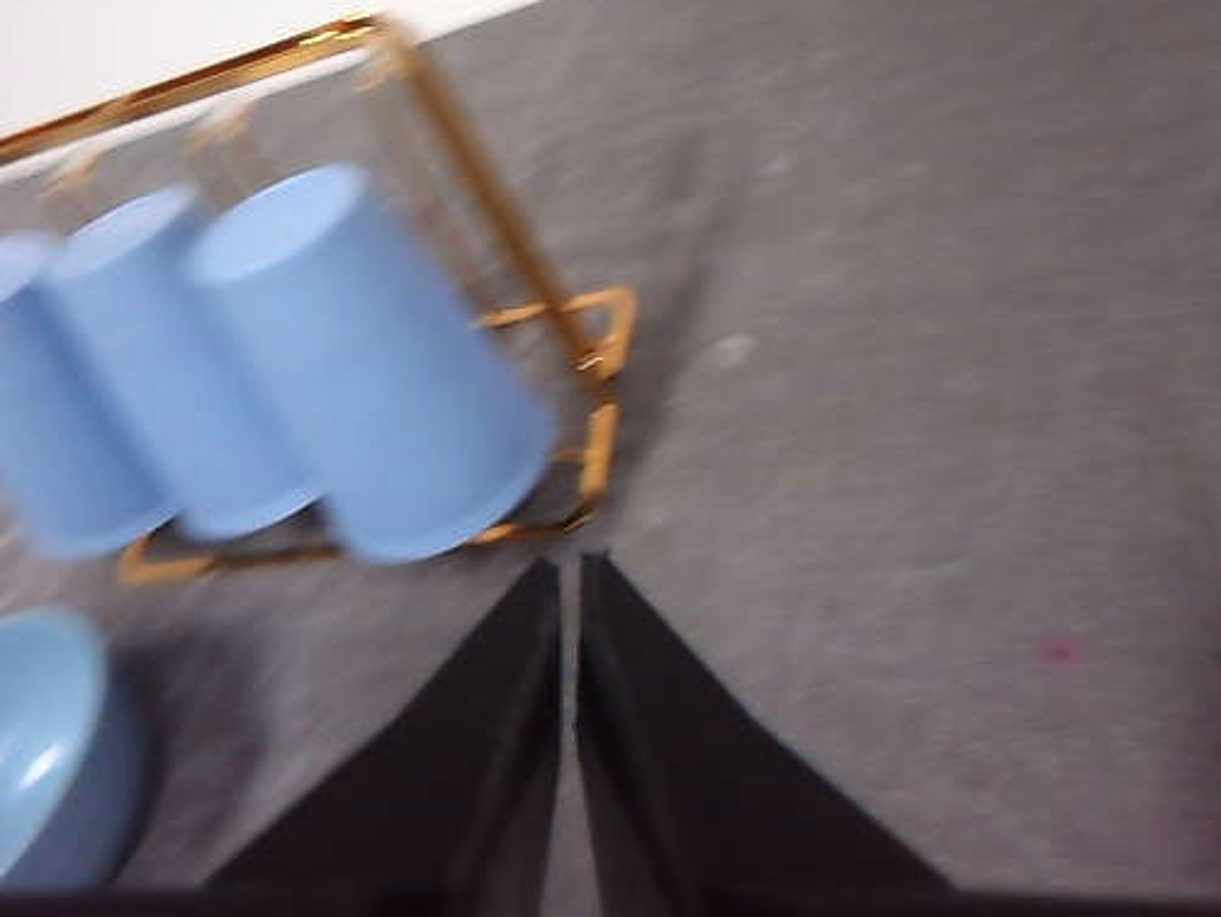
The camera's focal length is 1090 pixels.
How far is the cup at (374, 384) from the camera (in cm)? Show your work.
True span ≈ 12.4 cm
Edges: (237, 207), (484, 526)
Span in the image = √((484 − 237)² + (526 − 207)²) = 403 px
Depth = focal length × true span / span in the image = 1090 × 12.4 / 403 = 33.5 cm
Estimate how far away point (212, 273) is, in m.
0.315
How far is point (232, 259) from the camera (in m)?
0.315
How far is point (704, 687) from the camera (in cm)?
9.1
